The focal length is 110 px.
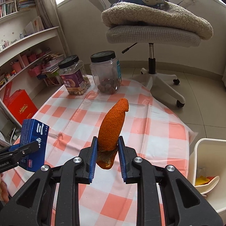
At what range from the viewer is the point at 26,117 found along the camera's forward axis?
0.801 meters

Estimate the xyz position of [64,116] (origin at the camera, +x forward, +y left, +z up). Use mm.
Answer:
(382, 187, -13)

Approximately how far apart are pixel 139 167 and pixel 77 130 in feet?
0.941

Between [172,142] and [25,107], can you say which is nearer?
[172,142]

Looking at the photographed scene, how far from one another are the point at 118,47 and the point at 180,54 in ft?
2.295

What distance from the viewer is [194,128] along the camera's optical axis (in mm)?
513

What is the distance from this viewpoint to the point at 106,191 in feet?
0.619

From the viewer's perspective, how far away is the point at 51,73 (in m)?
1.075

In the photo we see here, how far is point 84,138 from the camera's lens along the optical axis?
0.299 metres

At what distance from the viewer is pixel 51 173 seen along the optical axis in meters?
0.061

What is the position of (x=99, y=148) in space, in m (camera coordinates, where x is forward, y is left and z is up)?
(0.110, 0.014, -0.039)

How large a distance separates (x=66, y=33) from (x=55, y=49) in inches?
11.13

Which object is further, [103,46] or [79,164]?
[103,46]

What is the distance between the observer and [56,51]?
3.699 ft

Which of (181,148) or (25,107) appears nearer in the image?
(181,148)

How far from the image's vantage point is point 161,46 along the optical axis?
0.896m

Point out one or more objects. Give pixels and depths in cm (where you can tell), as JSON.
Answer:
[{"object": "white plastic bin", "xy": [216, 149]}, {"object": "checked tablecloth", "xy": [152, 125], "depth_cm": 28.7}]

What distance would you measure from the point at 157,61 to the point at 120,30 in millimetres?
889
